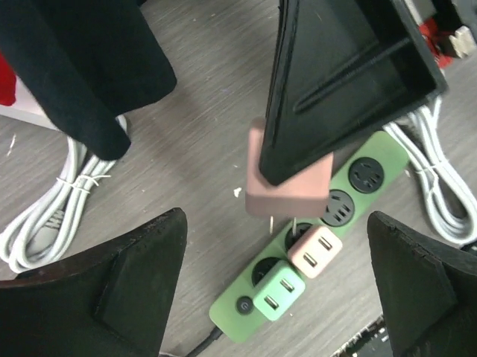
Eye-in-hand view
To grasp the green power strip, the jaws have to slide left.
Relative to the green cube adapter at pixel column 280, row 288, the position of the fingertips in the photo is higher.
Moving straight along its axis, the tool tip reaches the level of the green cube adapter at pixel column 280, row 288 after 1.5cm.
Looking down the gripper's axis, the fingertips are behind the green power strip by 0.7cm.
